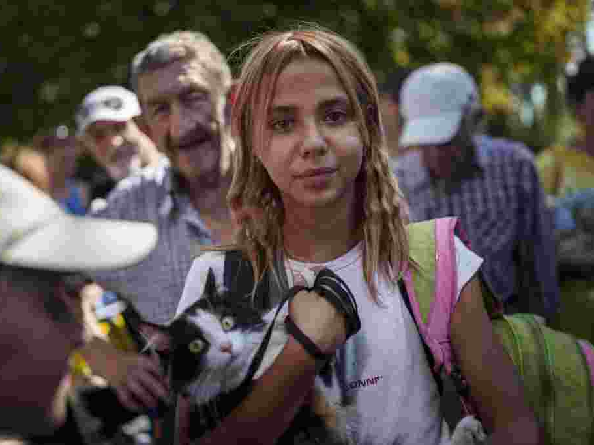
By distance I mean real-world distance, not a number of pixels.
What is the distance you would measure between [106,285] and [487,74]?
1138cm

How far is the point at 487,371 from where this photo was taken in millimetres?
2267

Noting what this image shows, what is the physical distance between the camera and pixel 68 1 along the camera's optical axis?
13.7 metres

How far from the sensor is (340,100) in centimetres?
242

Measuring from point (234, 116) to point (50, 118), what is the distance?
497 inches

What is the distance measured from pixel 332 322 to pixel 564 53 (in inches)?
519

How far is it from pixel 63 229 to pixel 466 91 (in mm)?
4093

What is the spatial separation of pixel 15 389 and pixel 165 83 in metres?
2.36

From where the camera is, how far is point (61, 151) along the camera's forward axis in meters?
7.73

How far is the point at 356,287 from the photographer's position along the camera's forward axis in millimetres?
2379

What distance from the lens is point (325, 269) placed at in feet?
6.94

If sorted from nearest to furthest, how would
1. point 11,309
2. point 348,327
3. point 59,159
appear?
point 11,309 < point 348,327 < point 59,159

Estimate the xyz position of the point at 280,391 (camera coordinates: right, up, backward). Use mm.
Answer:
(-36, -370, -2039)

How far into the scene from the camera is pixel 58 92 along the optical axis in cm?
1416

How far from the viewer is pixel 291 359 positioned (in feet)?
6.66

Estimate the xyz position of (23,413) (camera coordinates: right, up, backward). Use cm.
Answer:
(-44, -31, -151)

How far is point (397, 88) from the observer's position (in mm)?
7274

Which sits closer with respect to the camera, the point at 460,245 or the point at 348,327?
the point at 348,327

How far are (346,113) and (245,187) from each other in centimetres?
40

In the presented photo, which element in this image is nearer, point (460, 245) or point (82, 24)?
point (460, 245)

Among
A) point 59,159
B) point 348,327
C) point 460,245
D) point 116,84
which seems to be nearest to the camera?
point 348,327

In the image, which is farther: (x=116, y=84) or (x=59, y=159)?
(x=116, y=84)

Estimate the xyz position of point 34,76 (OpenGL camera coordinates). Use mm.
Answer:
(-4159, 2317, -14762)
